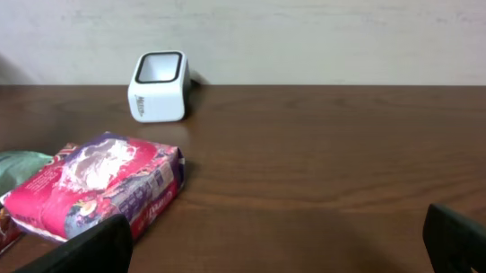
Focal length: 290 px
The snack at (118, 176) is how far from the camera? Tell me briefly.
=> The snack at (118, 176) sits 28.5 centimeters from the camera.
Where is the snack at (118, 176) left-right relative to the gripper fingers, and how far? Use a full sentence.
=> Lining my fingers up with the snack at (118, 176) takes a sideways move of 15.1 centimeters left.
